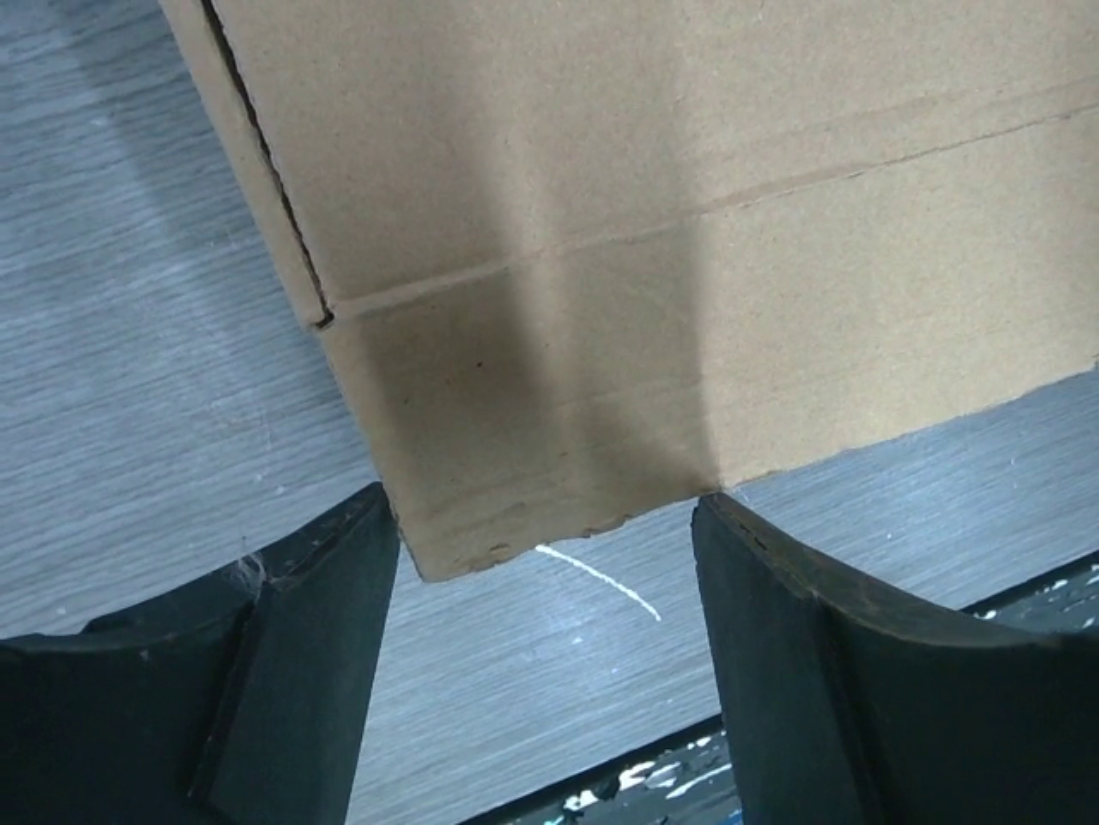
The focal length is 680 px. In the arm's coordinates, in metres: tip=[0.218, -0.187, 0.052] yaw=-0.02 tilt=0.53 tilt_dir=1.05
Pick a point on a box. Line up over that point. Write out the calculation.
Box: pixel (620, 258)
Spot straight below the gripper: (539, 492)
Offset right in the picture ≈ 0.011 m
Offset up in the picture ≈ 0.053 m
Picture right, in the arm's axes = (cos(yaw), sin(yaw)) = (cos(-0.02), sin(-0.02)) = (1.000, -0.020)
Picture up, in the arm's axes = (-sin(yaw), cos(yaw)) = (0.020, 1.000)
Move = offset right × picture right + offset up × picture up = 0.011 × (1.000, -0.020) + 0.053 × (0.020, 1.000) = (0.012, 0.053) m
Goal = tip + move = (0.218, -0.187) + (0.012, 0.053) = (0.230, -0.134) m
Length of the move = √(0.012² + 0.053²) = 0.054 m
Lined up before moving (within 0.02 m)? 0.054 ≥ 0.02, so no
